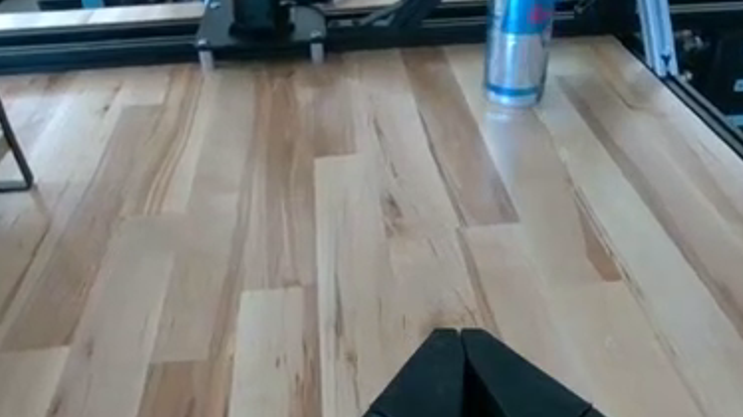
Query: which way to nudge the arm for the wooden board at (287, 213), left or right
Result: That's left.
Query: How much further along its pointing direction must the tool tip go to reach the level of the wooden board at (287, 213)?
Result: Estimated 0.32 m.
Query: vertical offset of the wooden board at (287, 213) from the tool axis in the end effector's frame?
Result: Move 0.07 m down.
